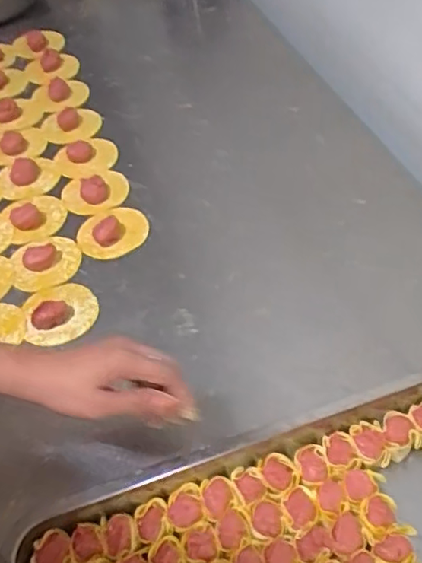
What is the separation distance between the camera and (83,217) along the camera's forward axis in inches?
29.99

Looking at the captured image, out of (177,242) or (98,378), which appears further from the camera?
(177,242)

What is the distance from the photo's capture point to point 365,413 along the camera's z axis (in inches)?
21.27

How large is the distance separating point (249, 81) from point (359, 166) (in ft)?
0.947

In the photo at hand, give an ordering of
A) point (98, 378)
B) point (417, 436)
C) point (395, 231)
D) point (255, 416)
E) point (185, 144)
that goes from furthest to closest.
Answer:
point (185, 144) → point (395, 231) → point (255, 416) → point (417, 436) → point (98, 378)

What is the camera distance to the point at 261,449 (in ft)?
1.713

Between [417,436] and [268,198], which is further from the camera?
[268,198]

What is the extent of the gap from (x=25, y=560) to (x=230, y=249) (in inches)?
15.33

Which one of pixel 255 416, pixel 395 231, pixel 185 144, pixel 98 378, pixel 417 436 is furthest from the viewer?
pixel 185 144

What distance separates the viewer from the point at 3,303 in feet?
2.220

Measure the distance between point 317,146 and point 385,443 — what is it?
0.455m

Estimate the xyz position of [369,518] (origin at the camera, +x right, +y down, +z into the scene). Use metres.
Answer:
(0.128, 0.191, 0.483)

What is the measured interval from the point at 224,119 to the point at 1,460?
22.52 inches

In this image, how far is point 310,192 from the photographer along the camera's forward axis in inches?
30.51

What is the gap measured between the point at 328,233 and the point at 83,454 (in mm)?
379

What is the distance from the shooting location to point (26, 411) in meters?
0.596

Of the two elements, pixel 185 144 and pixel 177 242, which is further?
pixel 185 144

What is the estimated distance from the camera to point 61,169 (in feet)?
2.708

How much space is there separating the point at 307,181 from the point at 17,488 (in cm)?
50.0

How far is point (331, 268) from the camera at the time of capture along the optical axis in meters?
0.693

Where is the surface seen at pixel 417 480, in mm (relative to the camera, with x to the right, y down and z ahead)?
(207, 199, 600)

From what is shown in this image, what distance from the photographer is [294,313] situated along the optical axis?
660 millimetres

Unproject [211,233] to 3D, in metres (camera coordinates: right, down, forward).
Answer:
(0.001, -0.059, 0.736)
